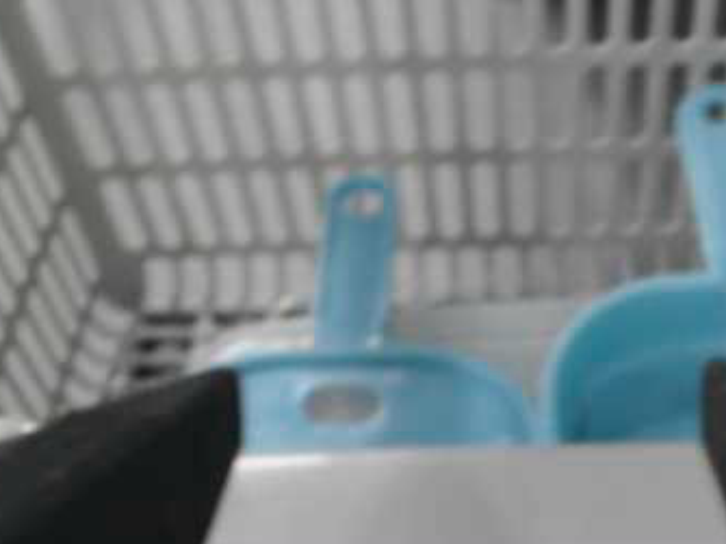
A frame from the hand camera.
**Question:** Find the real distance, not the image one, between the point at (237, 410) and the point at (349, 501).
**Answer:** around 0.055 m

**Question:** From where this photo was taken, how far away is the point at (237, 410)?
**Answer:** around 0.158 m

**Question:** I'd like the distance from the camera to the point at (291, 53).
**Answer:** around 0.484 m

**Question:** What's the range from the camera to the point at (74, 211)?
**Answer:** around 0.526 m

